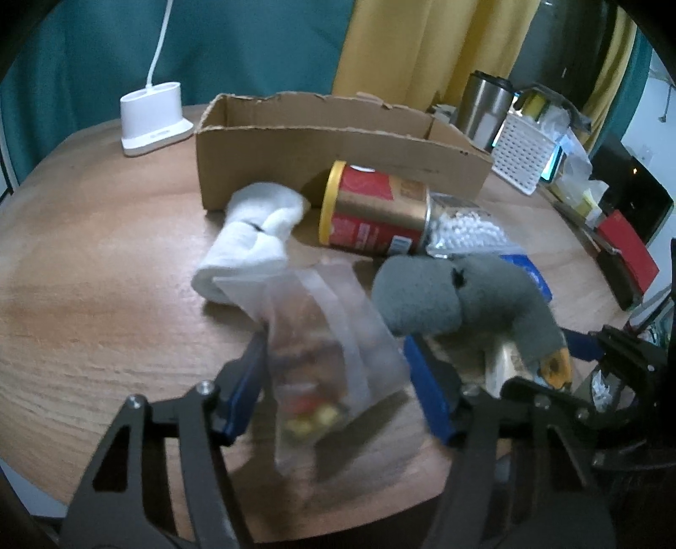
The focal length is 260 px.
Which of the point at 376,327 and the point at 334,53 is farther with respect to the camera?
the point at 334,53

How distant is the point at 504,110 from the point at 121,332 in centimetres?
53.7

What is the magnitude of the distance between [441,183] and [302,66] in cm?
38.6

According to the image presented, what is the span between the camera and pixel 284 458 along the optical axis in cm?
9.1

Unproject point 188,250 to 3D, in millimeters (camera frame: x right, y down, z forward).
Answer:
(-100, -16, 152)

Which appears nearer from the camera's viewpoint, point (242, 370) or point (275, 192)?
point (242, 370)

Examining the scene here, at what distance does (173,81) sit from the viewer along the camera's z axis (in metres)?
0.309

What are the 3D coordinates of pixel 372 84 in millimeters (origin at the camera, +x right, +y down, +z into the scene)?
(70, -389, 424)

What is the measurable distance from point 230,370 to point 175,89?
1.184 ft

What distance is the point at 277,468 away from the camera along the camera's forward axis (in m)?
0.088

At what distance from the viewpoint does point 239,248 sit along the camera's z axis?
0.124 m

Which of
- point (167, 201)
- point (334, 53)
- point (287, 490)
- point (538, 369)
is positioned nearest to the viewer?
point (287, 490)

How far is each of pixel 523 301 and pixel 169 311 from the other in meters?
0.202

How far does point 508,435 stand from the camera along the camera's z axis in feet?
0.200

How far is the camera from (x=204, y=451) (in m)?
0.048

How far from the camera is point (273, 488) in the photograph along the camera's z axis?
81 mm

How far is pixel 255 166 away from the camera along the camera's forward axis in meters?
0.156
